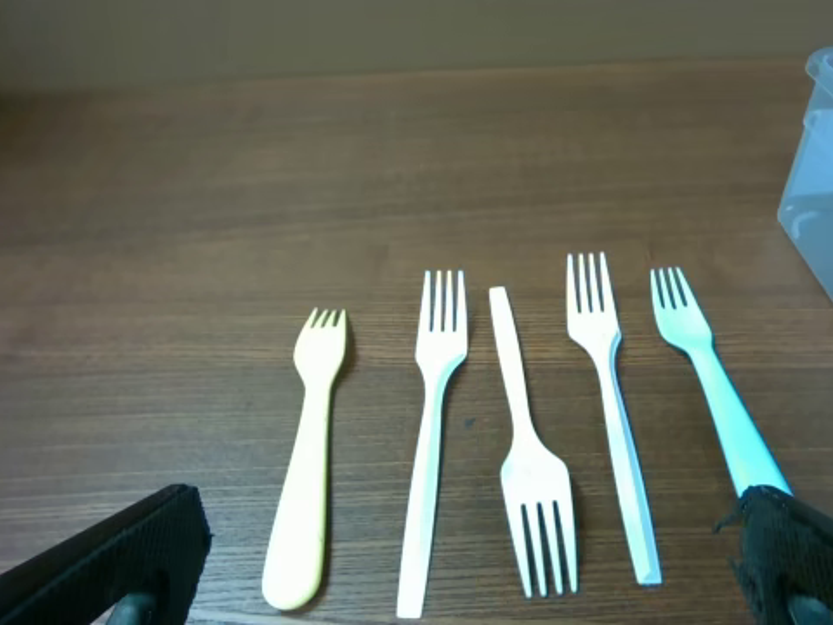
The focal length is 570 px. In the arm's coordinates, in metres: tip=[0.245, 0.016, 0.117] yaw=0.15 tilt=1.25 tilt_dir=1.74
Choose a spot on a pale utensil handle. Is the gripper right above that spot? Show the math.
Pale utensil handle: pixel (750, 462)
Going straight down, the gripper lands: below the image
Offset right in the image ≈ 0.108 m
Offset up in the image ≈ 0.081 m
Image right, in the arm's axes = (cos(yaw), sin(yaw)) = (cos(0.15), sin(0.15)) = (0.989, 0.149)
Image up, in the arm's axes = (-sin(yaw), cos(yaw)) = (-0.149, 0.989)
Move = offset right × image right + offset up × image up = 0.108 × (0.989, 0.149) + 0.081 × (-0.149, 0.989) = (0.095, 0.096) m
Goal = tip + move = (0.245, 0.016) + (0.095, 0.096) = (0.340, 0.112) m
Distance to move = √(0.095² + 0.096²) = 0.135 m
Lined up (within 0.02 m)? 0.135 ≥ 0.02, so no
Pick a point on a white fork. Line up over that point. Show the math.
White fork: pixel (592, 315)
Going straight down, the gripper lands: below the image
Offset right in the image ≈ 0.056 m
Offset up in the image ≈ 0.174 m
Image right, in the arm's axes = (cos(yaw), sin(yaw)) = (cos(0.15), sin(0.15)) = (0.989, 0.149)
Image up, in the arm's axes = (-sin(yaw), cos(yaw)) = (-0.149, 0.989)
Move = offset right × image right + offset up × image up = 0.056 × (0.989, 0.149) + 0.174 × (-0.149, 0.989) = (0.029, 0.180) m
Goal = tip + move = (0.245, 0.016) + (0.029, 0.180) = (0.274, 0.196) m
Distance to move = √(0.029² + 0.180²) = 0.182 m
Lined up to begin with (within 0.02 m)? 0.182 ≥ 0.02, so no
